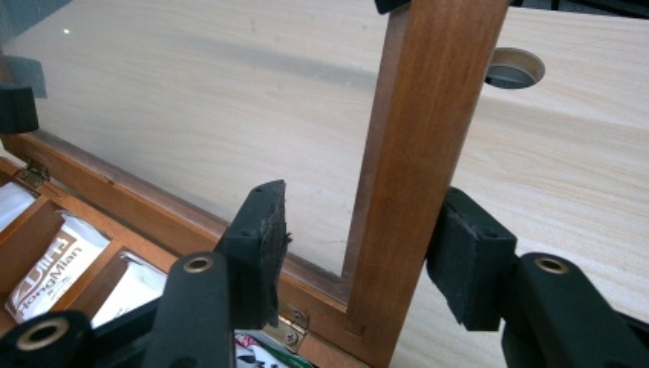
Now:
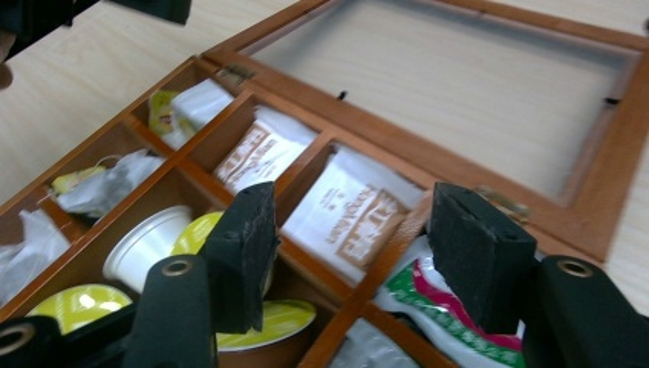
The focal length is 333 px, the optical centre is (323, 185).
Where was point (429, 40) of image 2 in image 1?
[280, 99]
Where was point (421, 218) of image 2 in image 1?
hidden
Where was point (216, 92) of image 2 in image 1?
[19, 197]
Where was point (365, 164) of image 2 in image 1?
[155, 274]
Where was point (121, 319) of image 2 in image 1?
on the gripper
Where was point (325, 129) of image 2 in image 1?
[116, 236]
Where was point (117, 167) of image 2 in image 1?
out of view
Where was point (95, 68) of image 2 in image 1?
out of view
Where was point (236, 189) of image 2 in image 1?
[23, 319]
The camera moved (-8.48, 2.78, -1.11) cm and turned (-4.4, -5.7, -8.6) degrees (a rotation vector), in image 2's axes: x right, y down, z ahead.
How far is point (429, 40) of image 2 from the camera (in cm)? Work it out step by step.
In image 1: (280, 99)
Lens distortion: small
Without the rotation = (280, 99) rotated by (4.4, 5.7, 8.6) degrees = (328, 69)
Shift in x = 328 - 429 = -101 px
Pixels from centre = 328 - 323 = 5 px
Depth = (focal length * move right - pixels from centre * move ahead) / shift = (333 * (-8.48) - 5 * (-1.11)) / (-101) = (-2823.84 - (-5.55)) / (-101) = -2818.29 / (-101) = 27.9 cm
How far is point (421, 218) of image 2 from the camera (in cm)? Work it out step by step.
In image 1: hidden, so can't triangulate
Depth ≈ 14.3 cm
